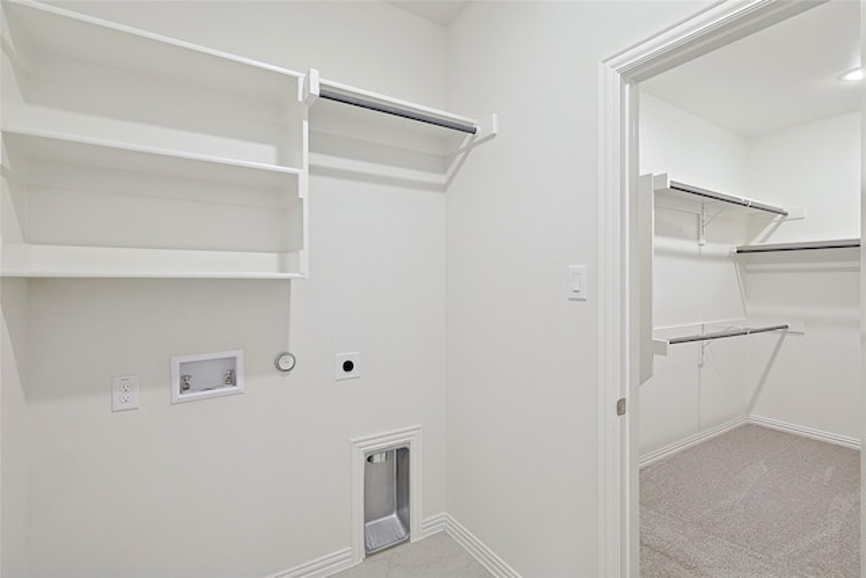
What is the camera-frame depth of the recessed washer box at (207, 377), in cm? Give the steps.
Edge pixels: (171, 379), (243, 371)
True size parallel to the image plane ≈ 28.2 cm
Size in pixels = √((243 - 171)² + (379 - 371)²) = 72 px
Focal length ≈ 410 px
Depth = focal length × true size / size in pixels = 410 × 28.2 / 72 = 160.6 cm
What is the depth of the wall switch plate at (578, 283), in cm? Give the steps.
Edge pixels: (577, 265), (577, 301)
True size parallel to the image plane ≈ 13.1 cm
Size in pixels = 301 - 265 = 36 px
Depth = focal length × true size / size in pixels = 410 × 13.1 / 36 = 149.2 cm
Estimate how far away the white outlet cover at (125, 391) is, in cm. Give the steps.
Edge pixels: (124, 375), (124, 410)
True size parallel to the image plane ≈ 12.3 cm
Size in pixels = 410 - 375 = 35 px
Depth = focal length × true size / size in pixels = 410 × 12.3 / 35 = 144.1 cm
